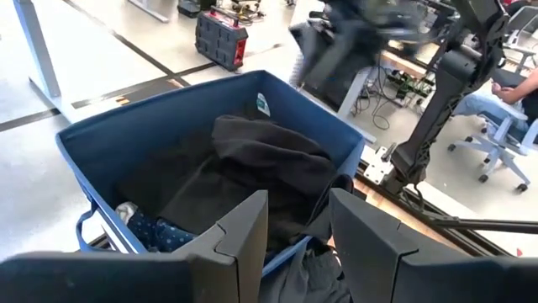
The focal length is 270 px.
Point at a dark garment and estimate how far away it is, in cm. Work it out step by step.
Location: (193, 182)
Opposite edges: (188, 231), (294, 132)
Size in the image = sqrt((294 - 188)**2 + (231 - 132)**2) = 145 px
Physical size ~ 22.1 cm
Depth = focal length * physical size / size in the image = 270 * 22.1 / 145 = 41.2 cm
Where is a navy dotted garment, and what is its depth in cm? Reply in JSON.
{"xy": [161, 236], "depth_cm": 36.2}
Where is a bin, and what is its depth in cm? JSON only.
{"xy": [107, 143], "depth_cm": 37.4}
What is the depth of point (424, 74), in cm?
197.7
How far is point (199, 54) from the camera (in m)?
2.83
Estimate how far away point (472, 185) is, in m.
2.36
